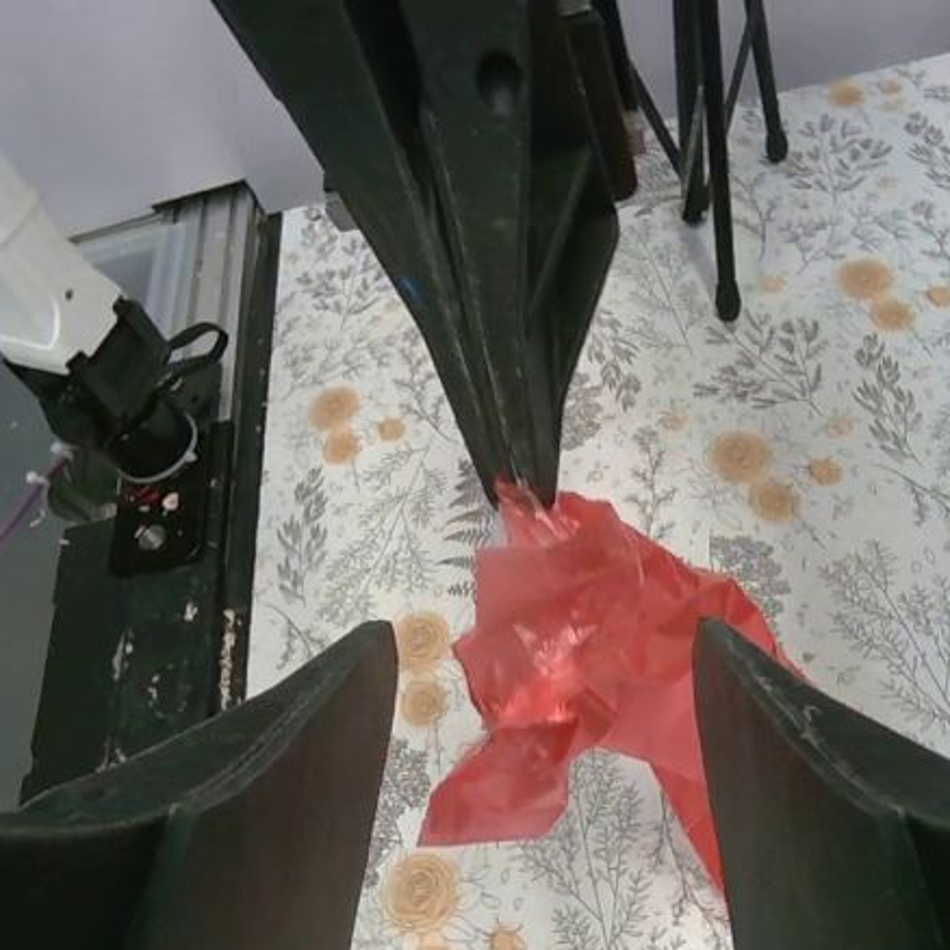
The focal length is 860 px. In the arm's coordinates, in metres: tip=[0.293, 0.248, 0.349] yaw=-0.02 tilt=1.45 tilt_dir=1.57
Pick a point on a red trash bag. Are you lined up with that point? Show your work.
Red trash bag: at (573, 656)
Where the gripper would land if lowered vertically: (543, 639)
Offset right in the image ≈ 0.005 m
Offset up in the image ≈ -0.005 m
Image right, in the arm's axes = (cos(yaw), sin(yaw)) = (cos(-0.02), sin(-0.02)) = (1.000, -0.020)
Image up, in the arm's axes = (-sin(yaw), cos(yaw)) = (0.020, 1.000)
Move = offset right × image right + offset up × image up = 0.005 × (1.000, -0.020) + (-0.005) × (0.020, 1.000) = (0.005, -0.005) m
Goal = tip + move = (0.293, 0.248) + (0.005, -0.005) = (0.298, 0.243) m
Length of the move = √(0.005² + (-0.005)²) = 0.007 m
Lined up (within 0.02 m)? 0.007 < 0.02, so yes
